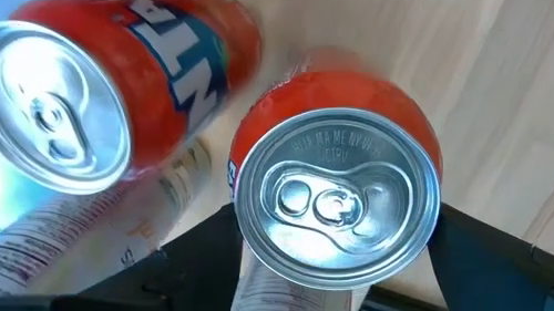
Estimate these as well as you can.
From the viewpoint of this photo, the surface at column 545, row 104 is 22.2 cm away.
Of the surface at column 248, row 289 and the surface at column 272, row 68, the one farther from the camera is the surface at column 272, row 68.
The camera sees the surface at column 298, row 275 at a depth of 9.9 cm.
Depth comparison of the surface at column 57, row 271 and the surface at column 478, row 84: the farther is the surface at column 478, row 84.
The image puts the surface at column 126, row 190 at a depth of 18.1 cm.
